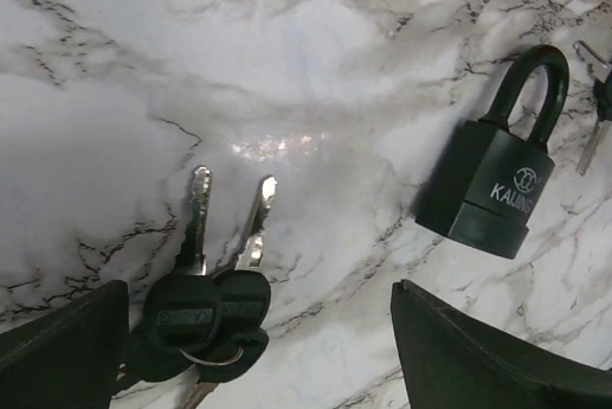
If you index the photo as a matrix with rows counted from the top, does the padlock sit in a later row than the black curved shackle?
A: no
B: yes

B

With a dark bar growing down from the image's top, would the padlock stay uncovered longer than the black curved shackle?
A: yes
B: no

A

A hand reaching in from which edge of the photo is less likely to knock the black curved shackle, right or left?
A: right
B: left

B

